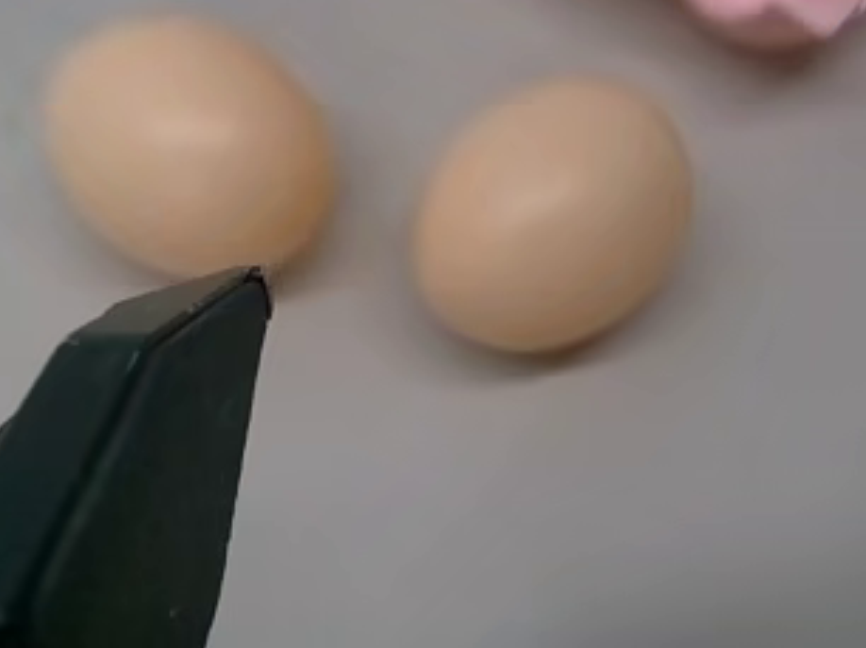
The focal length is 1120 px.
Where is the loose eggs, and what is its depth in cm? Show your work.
Location: (547, 207)
Endpoints: (418, 285), (686, 151)
Size in pixels = √((686 - 418)² + (285 - 151)²) = 300 px
True size ≈ 4.6 cm
Distance from the camera = focal length × true size / size in pixels = 1120 × 4.6 / 300 = 17.2 cm
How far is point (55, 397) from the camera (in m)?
0.072
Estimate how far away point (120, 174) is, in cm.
15.9
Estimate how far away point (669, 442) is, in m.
0.172
